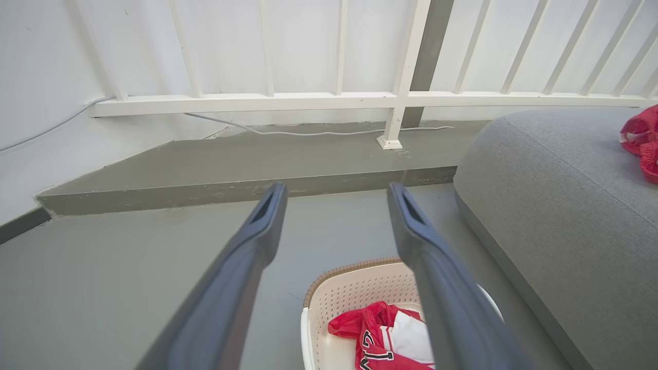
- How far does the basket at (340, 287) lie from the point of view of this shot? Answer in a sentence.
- Measured from the camera, the basket at (340, 287) is 0.441 m away.
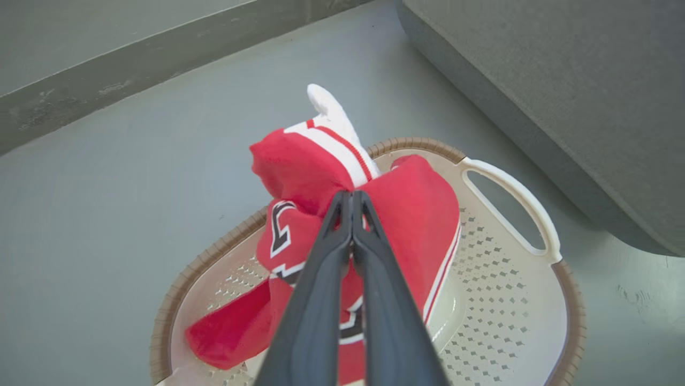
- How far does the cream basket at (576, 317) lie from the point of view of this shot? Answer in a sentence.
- Measured from the camera, the cream basket at (576, 317) is 0.189 m away.
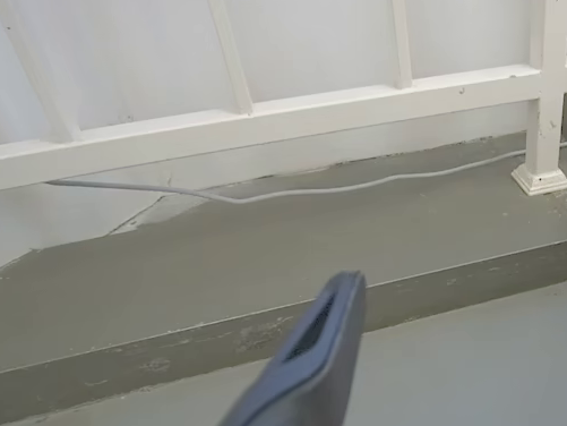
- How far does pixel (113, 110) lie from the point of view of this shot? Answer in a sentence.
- Measured from the camera, pixel (113, 110) is 0.928 m away.
